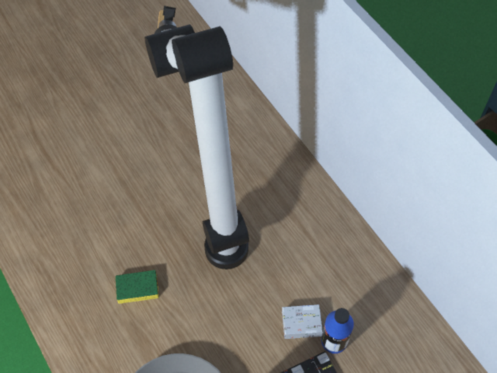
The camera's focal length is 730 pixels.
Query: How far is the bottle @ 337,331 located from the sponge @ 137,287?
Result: 47 centimeters
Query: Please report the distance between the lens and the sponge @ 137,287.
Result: 166 centimeters
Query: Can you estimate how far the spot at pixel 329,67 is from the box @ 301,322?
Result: 56 centimeters
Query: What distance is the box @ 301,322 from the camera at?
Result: 162 centimeters
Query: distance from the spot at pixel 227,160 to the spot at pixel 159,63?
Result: 25 centimeters
